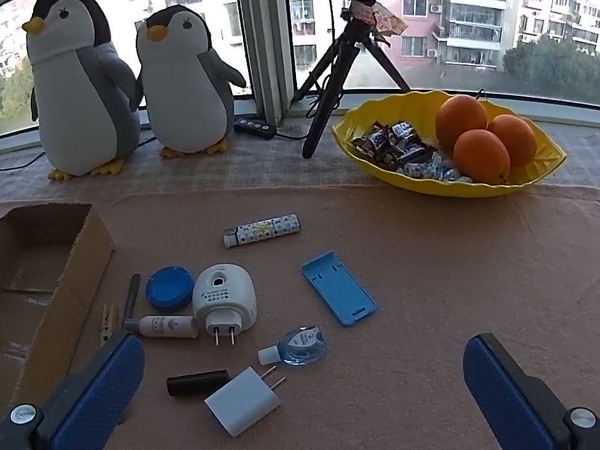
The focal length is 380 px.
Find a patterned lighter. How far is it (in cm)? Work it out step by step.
Position in the image: (263, 229)
Endpoints: (223, 239), (299, 222)
Apparent size = sqrt((299 - 223)^2 + (239 - 222)^2) = 78 px
True size: about 8.3 cm
Depth = focal length * true size / apparent size = 380 * 8.3 / 78 = 40.4 cm
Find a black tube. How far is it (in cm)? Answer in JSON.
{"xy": [197, 383], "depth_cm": 27.9}
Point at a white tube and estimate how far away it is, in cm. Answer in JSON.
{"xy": [169, 326], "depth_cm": 31.2}
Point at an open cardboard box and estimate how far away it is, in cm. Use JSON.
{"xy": [89, 253], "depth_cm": 35.5}
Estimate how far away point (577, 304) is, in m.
0.304
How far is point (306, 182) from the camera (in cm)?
47.0
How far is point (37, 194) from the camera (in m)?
0.513
